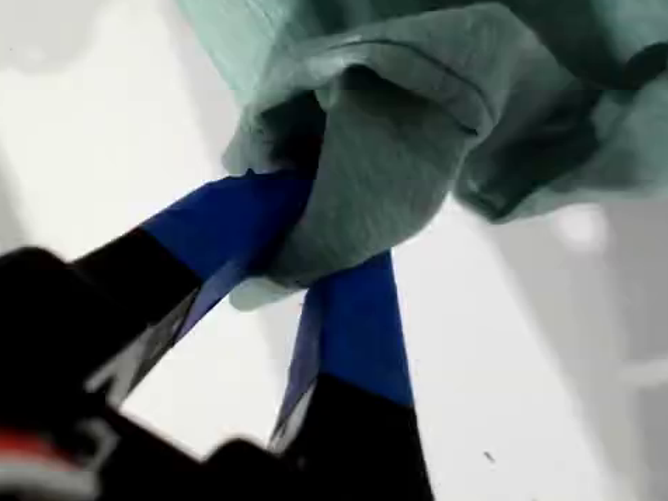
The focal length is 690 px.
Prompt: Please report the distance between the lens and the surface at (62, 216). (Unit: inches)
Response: 11.3 in

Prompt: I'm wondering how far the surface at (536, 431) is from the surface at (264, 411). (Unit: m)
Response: 0.114 m

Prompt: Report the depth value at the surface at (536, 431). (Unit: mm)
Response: 219 mm

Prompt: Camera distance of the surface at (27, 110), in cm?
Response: 26.5 cm

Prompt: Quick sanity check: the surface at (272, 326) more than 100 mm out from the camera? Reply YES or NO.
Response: YES

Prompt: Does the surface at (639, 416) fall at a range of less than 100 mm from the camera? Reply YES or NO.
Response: NO

